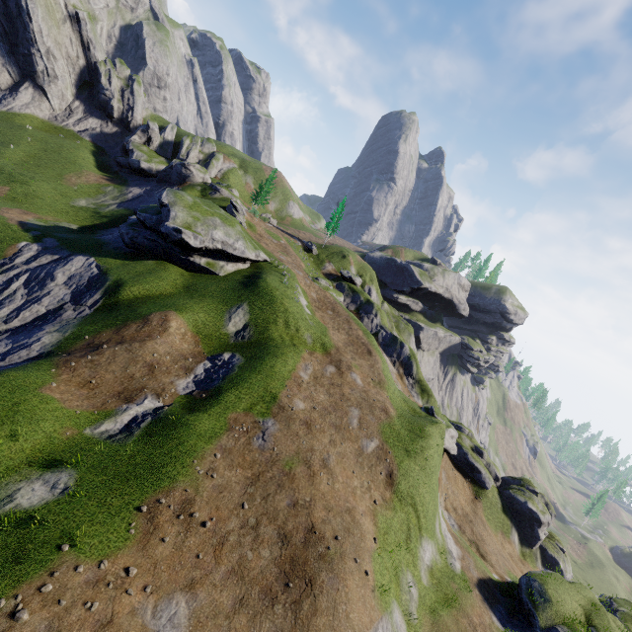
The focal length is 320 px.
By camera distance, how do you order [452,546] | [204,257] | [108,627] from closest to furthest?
[108,627]
[452,546]
[204,257]

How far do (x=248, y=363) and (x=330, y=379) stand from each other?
24.7 ft

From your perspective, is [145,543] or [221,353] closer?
[145,543]

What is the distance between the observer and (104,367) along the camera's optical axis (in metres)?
21.4

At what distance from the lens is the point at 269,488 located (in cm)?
1694

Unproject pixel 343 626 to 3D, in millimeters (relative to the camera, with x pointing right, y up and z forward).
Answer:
(1144, -13084, 13312)

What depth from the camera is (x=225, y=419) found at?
1986cm

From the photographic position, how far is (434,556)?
22.4 m

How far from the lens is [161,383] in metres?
21.9

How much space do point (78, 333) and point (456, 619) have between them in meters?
32.2

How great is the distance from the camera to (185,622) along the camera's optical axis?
1142 centimetres

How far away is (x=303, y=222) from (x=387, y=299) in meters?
28.5

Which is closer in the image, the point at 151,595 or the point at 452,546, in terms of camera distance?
the point at 151,595

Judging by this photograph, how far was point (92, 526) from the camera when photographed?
1281 cm

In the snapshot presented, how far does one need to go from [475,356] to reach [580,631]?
61.7 meters

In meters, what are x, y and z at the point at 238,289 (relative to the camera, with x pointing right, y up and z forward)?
(-7.97, 2.69, 32.50)

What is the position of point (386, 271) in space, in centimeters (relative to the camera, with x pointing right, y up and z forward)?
(1550, 986, 6938)

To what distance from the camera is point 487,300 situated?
77.4 metres

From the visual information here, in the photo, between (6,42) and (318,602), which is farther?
(6,42)

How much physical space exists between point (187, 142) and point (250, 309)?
4880 centimetres

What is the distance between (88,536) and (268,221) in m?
54.2

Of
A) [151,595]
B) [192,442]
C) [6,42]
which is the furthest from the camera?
[6,42]

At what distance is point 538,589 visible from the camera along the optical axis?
22.0 meters
